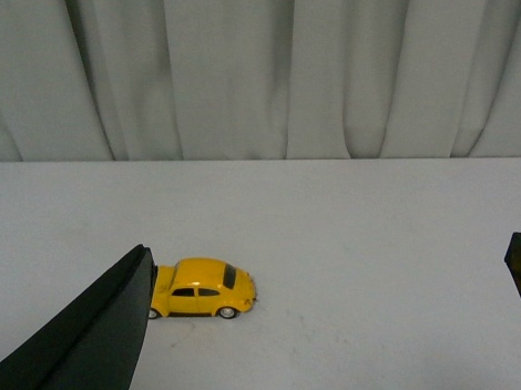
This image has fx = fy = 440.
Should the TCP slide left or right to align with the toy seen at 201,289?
I'd say left.
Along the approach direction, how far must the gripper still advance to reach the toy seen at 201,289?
The toy seen at 201,289 is 19.3 centimeters ahead.
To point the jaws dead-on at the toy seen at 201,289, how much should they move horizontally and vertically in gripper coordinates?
Move 7.4 centimeters to the left and 22.7 centimeters down.
